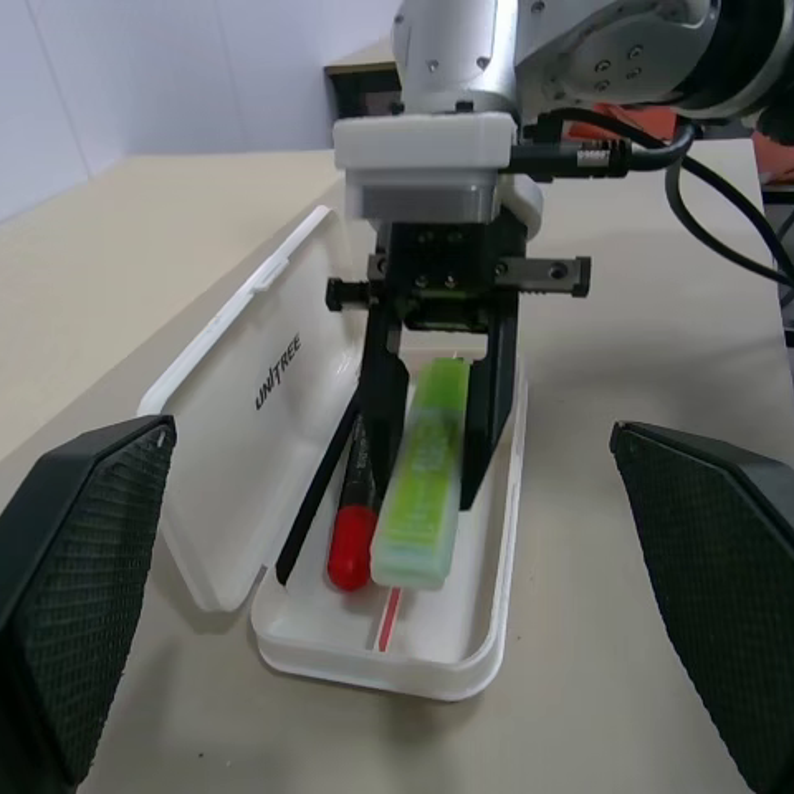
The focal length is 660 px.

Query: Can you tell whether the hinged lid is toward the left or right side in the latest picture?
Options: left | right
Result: left
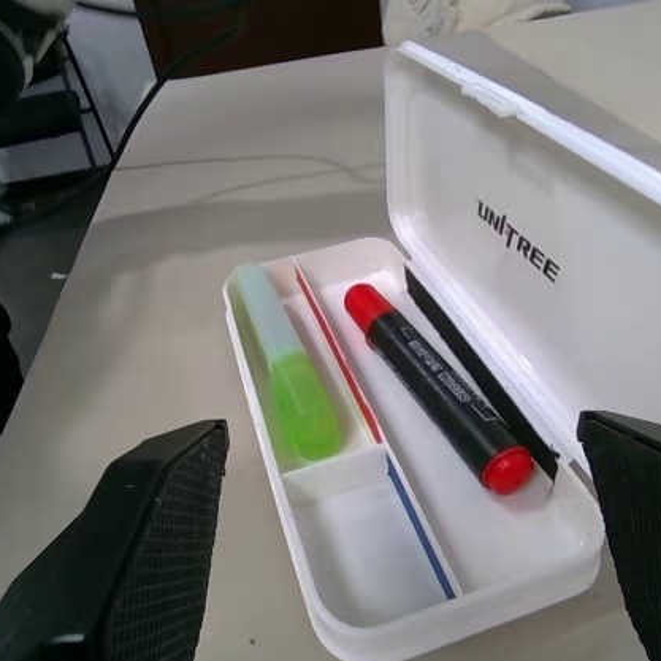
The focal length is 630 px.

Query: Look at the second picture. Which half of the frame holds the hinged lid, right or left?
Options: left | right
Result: right
